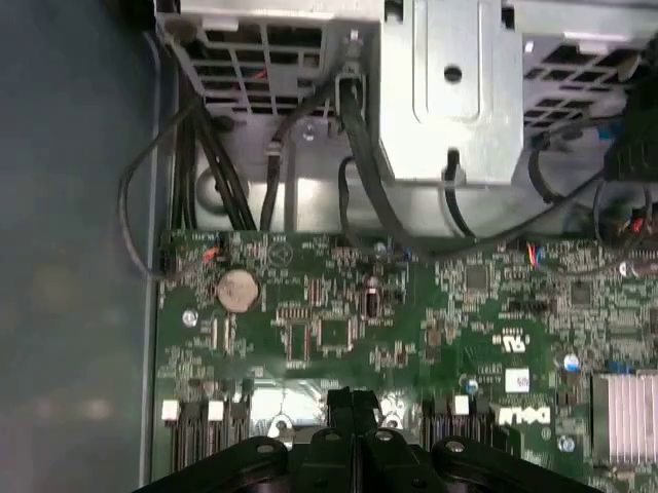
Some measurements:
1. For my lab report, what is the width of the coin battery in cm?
2.2 cm
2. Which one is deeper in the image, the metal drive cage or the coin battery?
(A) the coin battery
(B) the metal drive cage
(A)
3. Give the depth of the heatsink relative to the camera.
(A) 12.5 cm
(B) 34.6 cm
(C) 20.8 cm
(C)
